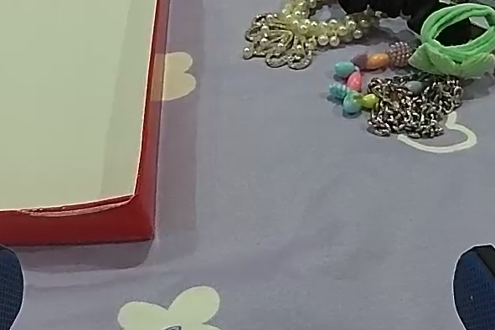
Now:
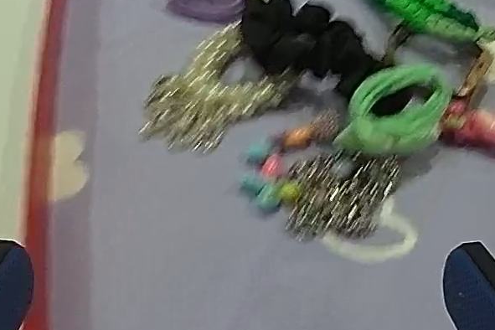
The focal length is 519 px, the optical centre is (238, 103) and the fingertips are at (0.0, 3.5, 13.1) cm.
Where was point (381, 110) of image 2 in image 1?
[446, 40]
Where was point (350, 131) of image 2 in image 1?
[420, 51]
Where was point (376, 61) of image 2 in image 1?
[442, 4]
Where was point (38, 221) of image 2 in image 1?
[151, 113]
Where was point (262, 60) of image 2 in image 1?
[346, 5]
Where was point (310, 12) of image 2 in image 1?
out of view
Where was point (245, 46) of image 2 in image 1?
out of view
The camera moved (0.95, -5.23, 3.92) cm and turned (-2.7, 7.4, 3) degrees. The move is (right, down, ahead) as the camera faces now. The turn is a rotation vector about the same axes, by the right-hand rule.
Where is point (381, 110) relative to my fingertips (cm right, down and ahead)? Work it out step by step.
Same point in image 1: (446, 40)
Lens distortion: large, but it mostly cancels out here
Without the rotation = (446, 40) rotated by (2.7, -7.4, -3) degrees = (369, 9)
Disparity in y = 9 - 110 = -101 px
Pixels from centre = 9 - 103 = -94 px
Depth = (focal length · move down - pixels from centre · move ahead) / disparity = (519 · (-5.23) - (-94) · 3.92) / (-101) = (-2714.37 - (-368.48)) / (-101) = -2345.89 / (-101) = 23.2 cm
Right of the camera ≈ 6.6 cm
Down from the camera ≈ 0.3 cm
From the fingertips = (right, down, depth) - fingertips = (6.6, 0.3, 23.2) - (0.0, 3.5, 13.1) = (6.6, -3.2, 10.1) cm
Between the fingers? no
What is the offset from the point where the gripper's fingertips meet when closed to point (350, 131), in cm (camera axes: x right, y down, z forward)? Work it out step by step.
Same point in image 1: (420, 51)
Lens distortion: small
Without the rotation = (420, 51) rotated by (2.7, -7.4, -3) degrees = (345, 21)
Disparity in y = 21 - 131 = -110 px
Pixels from centre = 21 - 103 = -82 px
Depth = (focal length · move down - pixels from centre · move ahead) / disparity = (519 · (-5.23) - (-82) · 3.92) / (-110) = (-2714.37 - (-321.44)) / (-110) = -2392.93 / (-110) = 21.8 cm
Right of the camera = (x - centre x) · depth / focal length = (350 - 238) · 21.8 / 519 = 4.7 cm
Down from the camera = (y - centre y) · depth / focal length = (131 - 103) · 21.8 / 519 = 1.2 cm
From the fingertips = (right, down, depth) - fingertips = (4.7, 1.2, 21.8) - (0.0, 3.5, 13.1) = (4.7, -2.3, 8.7) cm
Between the fingers? no
